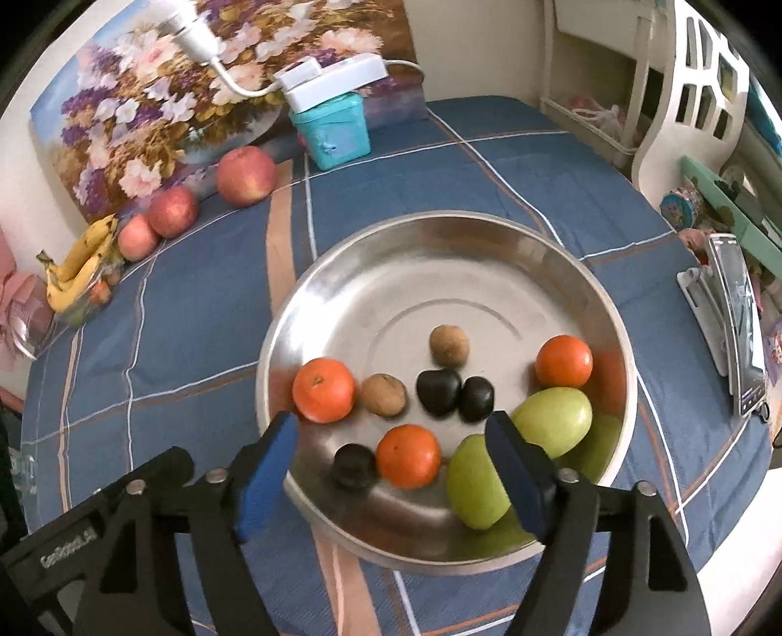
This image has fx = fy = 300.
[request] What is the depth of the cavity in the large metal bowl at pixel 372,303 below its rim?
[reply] About 32 mm.
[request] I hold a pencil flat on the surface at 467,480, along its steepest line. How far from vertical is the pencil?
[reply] About 58 deg.
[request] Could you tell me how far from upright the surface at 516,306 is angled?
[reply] About 82 deg.
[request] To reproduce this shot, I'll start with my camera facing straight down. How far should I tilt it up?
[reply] About 31 deg.
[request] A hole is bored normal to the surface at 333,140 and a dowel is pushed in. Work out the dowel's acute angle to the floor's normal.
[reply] About 88 deg.
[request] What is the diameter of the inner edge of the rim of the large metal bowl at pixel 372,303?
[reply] About 231 mm.
